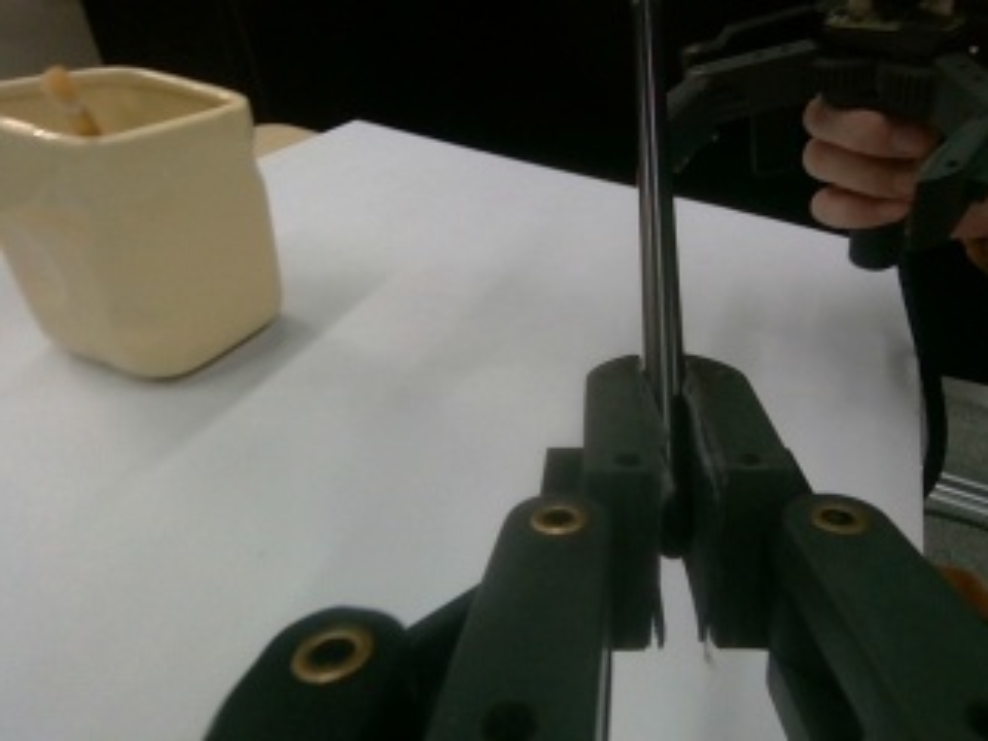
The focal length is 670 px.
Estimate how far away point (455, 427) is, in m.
0.296
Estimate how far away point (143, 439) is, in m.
0.268
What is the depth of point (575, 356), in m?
0.352
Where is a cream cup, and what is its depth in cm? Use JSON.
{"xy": [118, 217], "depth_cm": 24.6}
